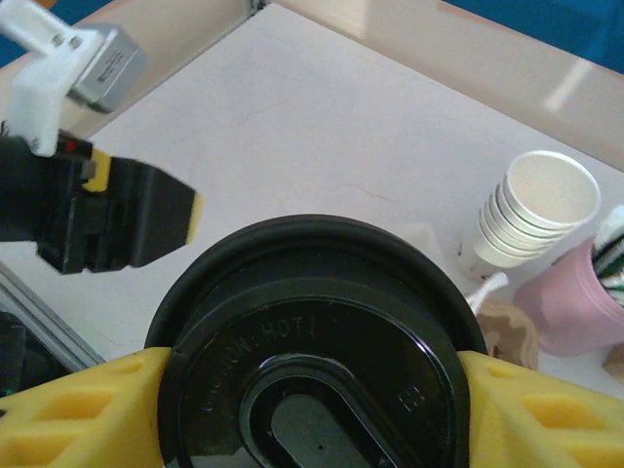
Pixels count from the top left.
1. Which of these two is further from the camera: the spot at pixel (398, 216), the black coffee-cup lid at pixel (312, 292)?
My answer is the spot at pixel (398, 216).
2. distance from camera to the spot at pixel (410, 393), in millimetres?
Around 79 mm.
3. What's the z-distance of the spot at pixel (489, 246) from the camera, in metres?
About 0.438 m from the camera.
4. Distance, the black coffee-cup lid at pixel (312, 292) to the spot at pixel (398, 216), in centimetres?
About 51.8 cm, straight-line.
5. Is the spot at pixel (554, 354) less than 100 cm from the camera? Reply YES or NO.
YES.
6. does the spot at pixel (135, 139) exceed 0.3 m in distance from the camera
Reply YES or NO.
YES.
